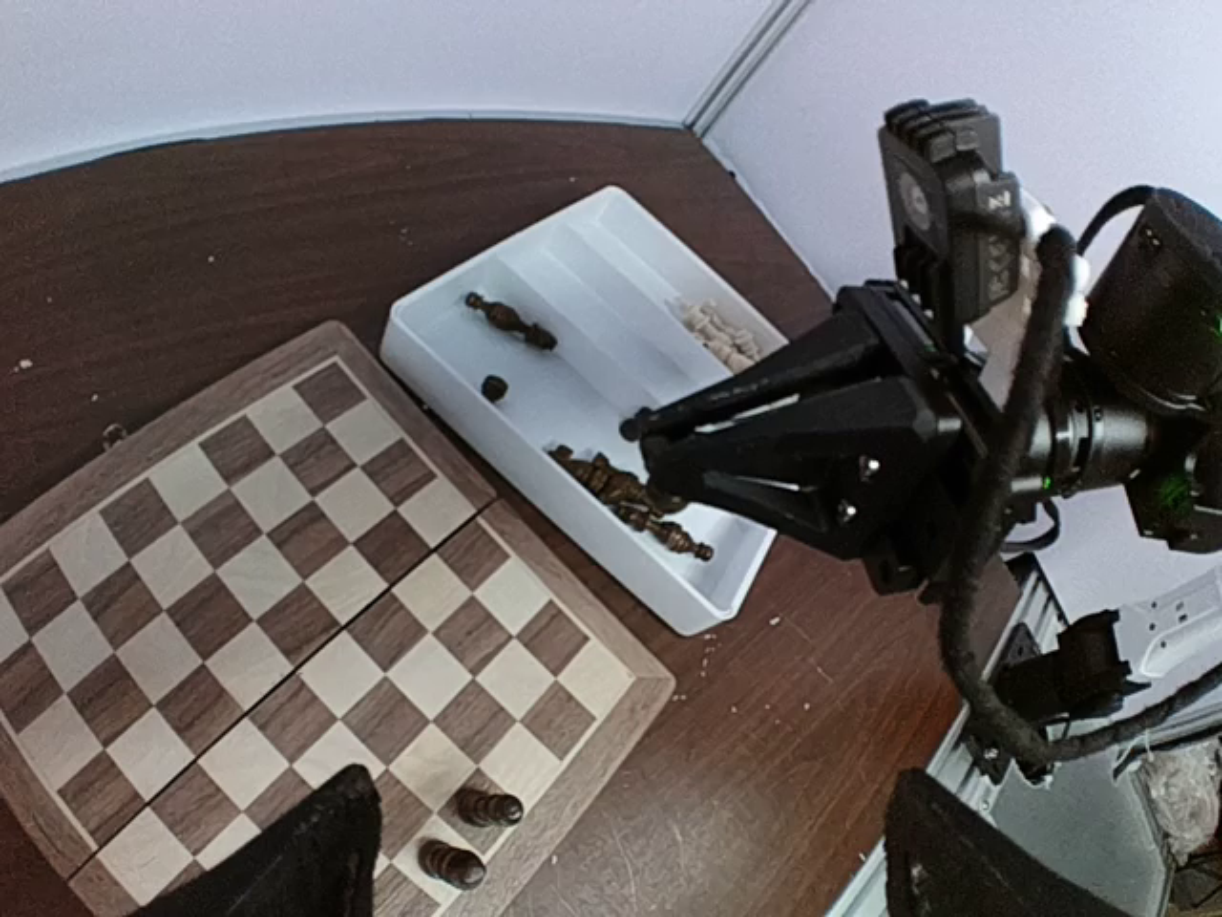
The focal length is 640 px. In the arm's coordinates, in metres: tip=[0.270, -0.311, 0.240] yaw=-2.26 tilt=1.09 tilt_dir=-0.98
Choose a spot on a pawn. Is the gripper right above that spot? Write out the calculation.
Pawn: pixel (451, 864)
Where the gripper would land: (411, 825)
Gap right in the image ≈ 0.008 m
Gap up in the image ≈ -0.014 m
Image right, in the arm's axes = (cos(yaw), sin(yaw)) = (cos(-2.26), sin(-2.26)) = (-0.636, -0.772)
Image up, in the arm's axes = (-sin(yaw), cos(yaw)) = (0.772, -0.636)
Move = gap right * image right + gap up * image up = 0.008 * (-0.636, -0.772) + (-0.014) * (0.772, -0.636) = (-0.016, 0.003) m
Target = tip + move = (0.270, -0.311) + (-0.016, 0.003) = (0.254, -0.308) m
Distance to move = sqrt((-0.016)^2 + 0.003^2) = 0.016 m
Lined up (within 0.02 m)? 0.016 < 0.02, so yes
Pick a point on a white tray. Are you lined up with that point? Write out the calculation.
White tray: pixel (596, 272)
Where the gripper would land: (411, 825)
Gap right in the image ≈ 0.071 m
Gap up in the image ≈ 0.393 m
Image right, in the arm's axes = (cos(yaw), sin(yaw)) = (cos(-2.26), sin(-2.26)) = (-0.636, -0.772)
Image up, in the arm's axes = (-sin(yaw), cos(yaw)) = (0.772, -0.636)
Move = gap right * image right + gap up * image up = 0.071 * (-0.636, -0.772) + 0.393 * (0.772, -0.636) = (0.258, -0.305) m
Target = tip + move = (0.270, -0.311) + (0.258, -0.305) = (0.528, -0.616) m
Distance to move = sqrt(0.258^2 + (-0.305)^2) = 0.399 m
Lined up (within 0.02 m)? 0.399 >= 0.02, so no
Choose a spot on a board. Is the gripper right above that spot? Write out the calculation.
Board: pixel (270, 600)
Where the gripper would land: (411, 825)
Gap right in the image ≈ -0.080 m
Gap up in the image ≈ 0.088 m
Image right, in the arm's axes = (cos(yaw), sin(yaw)) = (cos(-2.26), sin(-2.26)) = (-0.636, -0.772)
Image up, in the arm's axes = (-sin(yaw), cos(yaw)) = (0.772, -0.636)
Move = gap right * image right + gap up * image up = -0.080 * (-0.636, -0.772) + 0.088 * (0.772, -0.636) = (0.119, 0.006) m
Target = tip + move = (0.270, -0.311) + (0.119, 0.006) = (0.389, -0.305) m
Distance to move = sqrt(0.119^2 + 0.006^2) = 0.119 m
Lined up (within 0.02 m)? 0.119 >= 0.02, so no
